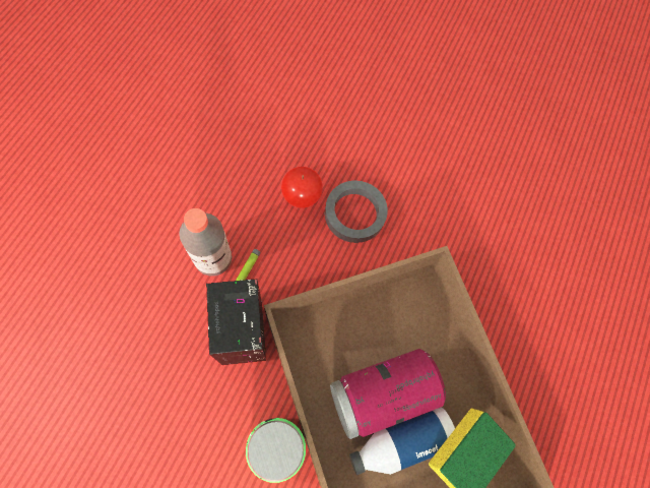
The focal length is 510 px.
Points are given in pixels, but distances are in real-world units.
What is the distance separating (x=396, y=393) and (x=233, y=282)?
274 mm

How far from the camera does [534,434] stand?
0.792 meters

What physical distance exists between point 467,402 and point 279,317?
324 millimetres

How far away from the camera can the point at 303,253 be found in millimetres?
859

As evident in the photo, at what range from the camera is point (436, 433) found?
0.722 metres

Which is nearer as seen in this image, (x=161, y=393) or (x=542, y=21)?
(x=161, y=393)

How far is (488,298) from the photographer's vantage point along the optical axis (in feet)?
2.814

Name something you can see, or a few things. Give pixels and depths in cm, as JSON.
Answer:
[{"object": "jar", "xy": [388, 393], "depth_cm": 70.6}, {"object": "bottle", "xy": [205, 242], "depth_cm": 70.8}, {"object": "marker", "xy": [249, 265], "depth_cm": 83.3}]

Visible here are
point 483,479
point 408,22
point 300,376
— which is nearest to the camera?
point 483,479

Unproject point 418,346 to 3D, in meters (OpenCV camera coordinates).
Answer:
(0.151, 0.164, 0.820)

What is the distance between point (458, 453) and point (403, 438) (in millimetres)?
77

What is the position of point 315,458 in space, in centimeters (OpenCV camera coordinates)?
(-1.3, 28.9, 68.9)

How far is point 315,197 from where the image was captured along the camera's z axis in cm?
84.6

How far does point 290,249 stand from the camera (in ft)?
2.822

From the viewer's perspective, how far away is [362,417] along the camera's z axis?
697 mm

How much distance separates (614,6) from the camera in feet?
3.571

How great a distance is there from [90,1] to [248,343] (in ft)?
2.539

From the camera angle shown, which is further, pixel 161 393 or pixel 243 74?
pixel 243 74
